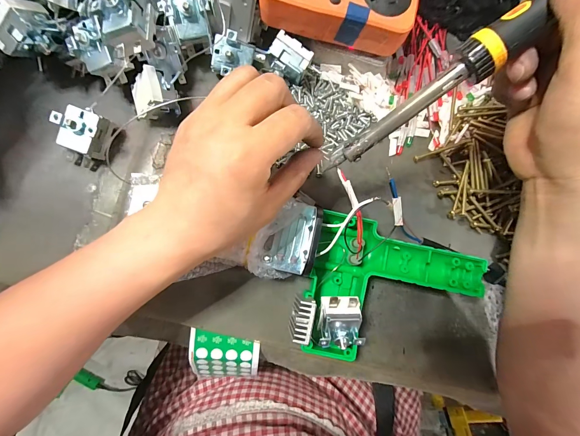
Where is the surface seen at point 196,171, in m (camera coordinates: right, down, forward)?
(-0.049, -0.024, 0.143)

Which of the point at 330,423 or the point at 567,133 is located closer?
the point at 567,133

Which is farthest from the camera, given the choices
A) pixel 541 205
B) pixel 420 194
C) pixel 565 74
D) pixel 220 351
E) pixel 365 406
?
pixel 365 406

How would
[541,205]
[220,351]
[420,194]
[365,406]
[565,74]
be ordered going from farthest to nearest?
[365,406], [420,194], [220,351], [541,205], [565,74]

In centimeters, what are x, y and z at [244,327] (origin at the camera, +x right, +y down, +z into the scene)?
(-4.1, 9.8, 24.5)

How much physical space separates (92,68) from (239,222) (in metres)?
0.199

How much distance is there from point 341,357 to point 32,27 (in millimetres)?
350

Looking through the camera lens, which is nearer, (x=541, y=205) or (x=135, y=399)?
(x=541, y=205)

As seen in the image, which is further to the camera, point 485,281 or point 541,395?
point 485,281

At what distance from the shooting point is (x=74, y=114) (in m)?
0.220

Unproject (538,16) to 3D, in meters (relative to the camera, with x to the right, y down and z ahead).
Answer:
(0.131, -0.106, 0.144)

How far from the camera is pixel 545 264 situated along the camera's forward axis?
17.4 centimetres

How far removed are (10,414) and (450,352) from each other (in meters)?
0.334

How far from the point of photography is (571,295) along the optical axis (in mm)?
166

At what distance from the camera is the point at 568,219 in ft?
0.516

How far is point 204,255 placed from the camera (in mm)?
162

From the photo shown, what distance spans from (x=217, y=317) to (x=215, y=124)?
0.168 m

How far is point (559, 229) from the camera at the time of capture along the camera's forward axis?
163mm

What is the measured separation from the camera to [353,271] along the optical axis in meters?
0.248

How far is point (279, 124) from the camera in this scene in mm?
145

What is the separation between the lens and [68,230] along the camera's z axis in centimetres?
23.9

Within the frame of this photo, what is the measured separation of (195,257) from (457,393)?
279mm

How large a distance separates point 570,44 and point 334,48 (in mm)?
168
